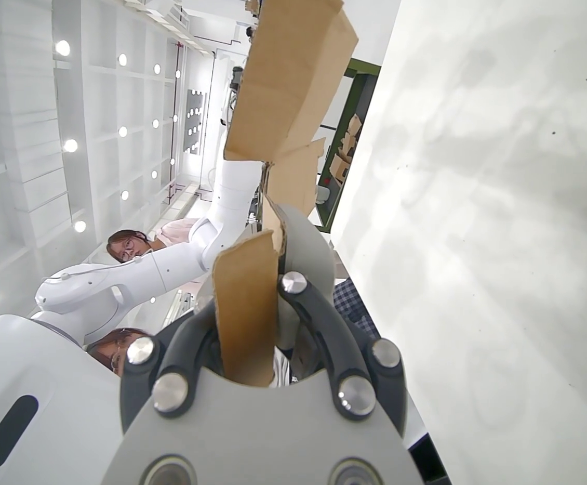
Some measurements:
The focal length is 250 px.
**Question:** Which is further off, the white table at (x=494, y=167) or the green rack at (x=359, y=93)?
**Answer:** It's the green rack.

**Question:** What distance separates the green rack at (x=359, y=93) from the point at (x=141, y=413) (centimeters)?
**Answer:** Best guess: 124.5 cm.

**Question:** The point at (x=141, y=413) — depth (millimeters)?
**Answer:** Estimated at 53 mm.

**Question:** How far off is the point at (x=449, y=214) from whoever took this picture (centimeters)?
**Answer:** I'd say 31.0 cm.

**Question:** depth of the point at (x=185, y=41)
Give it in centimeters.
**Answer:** That's 546.3 cm.

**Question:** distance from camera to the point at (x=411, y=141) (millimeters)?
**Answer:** It's about 395 mm away.

